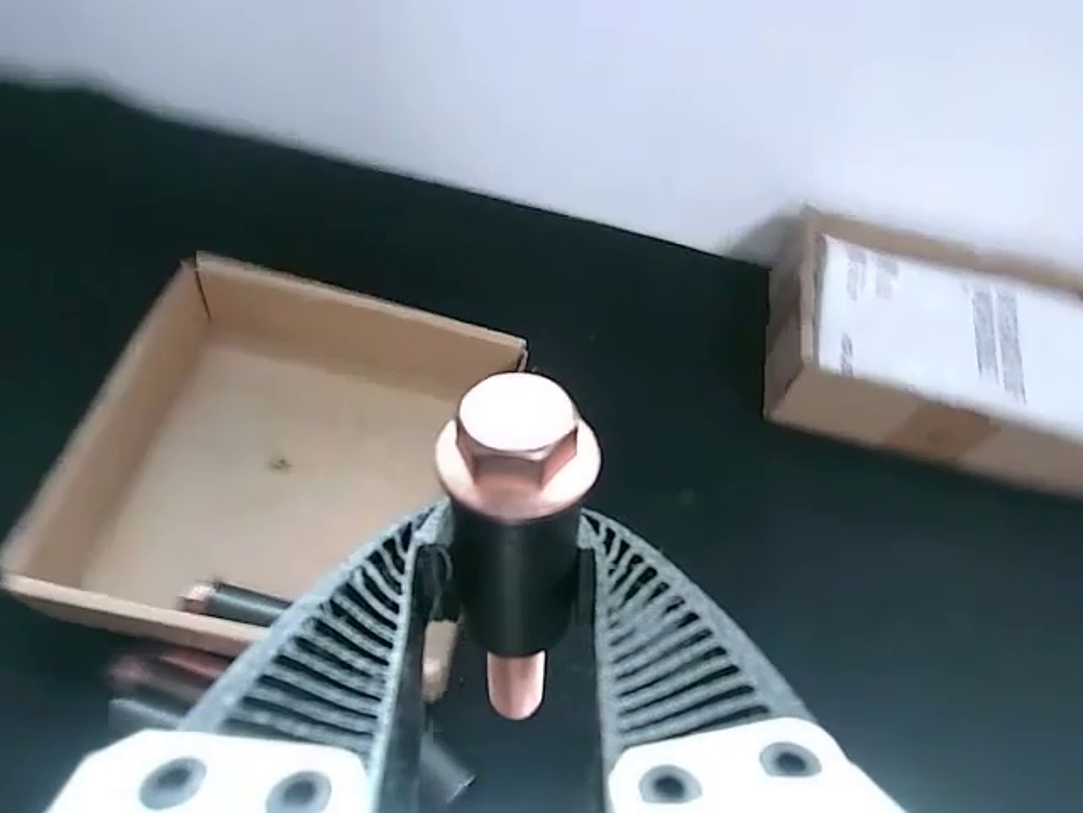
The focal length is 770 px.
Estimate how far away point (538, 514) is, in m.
0.104
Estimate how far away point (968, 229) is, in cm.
39.9
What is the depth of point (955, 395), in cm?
34.7
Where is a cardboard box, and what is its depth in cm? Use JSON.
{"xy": [258, 432], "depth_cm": 35.4}
